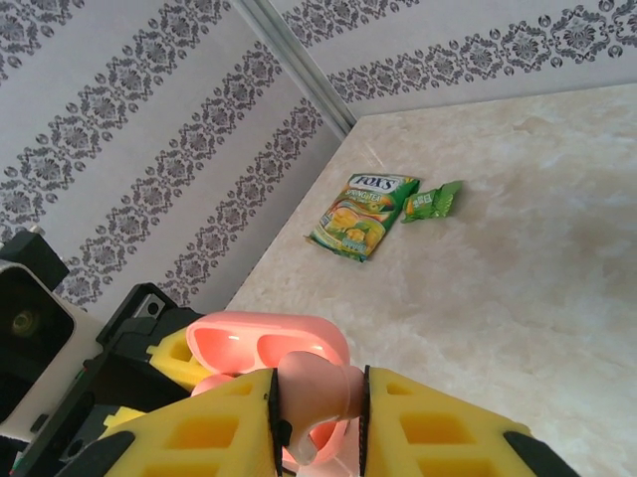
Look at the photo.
Q: how far away is the spot at (518,67) from the camera in this shot
[millimetres] Number only.
A: 506
Q: Between the spot at (604,59) and the spot at (491,368), which is at greater depth?
A: spot at (604,59)
Q: how about the spot at (508,184), is it farther than 900 mm from the camera
(Y/N)
A: N
Q: Please report the distance between the lens and the spot at (314,343). [millimetres] Number only.
A: 108
Q: The spot at (512,146) — depth, in millimetres? Number only.
A: 494
Q: Quick check: how far is the spot at (512,146) from the spot at (464,147), in millimetres? Number only.
A: 69
